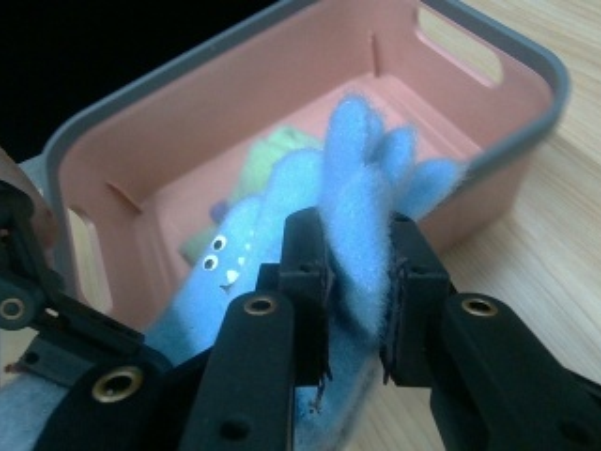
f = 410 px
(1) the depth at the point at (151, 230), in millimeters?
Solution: 321 mm
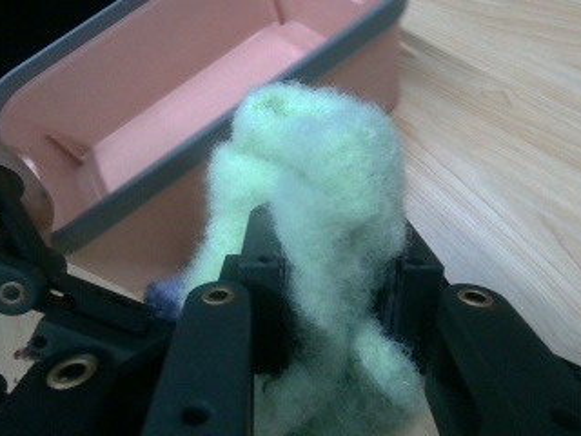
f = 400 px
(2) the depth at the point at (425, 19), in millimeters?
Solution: 328 mm
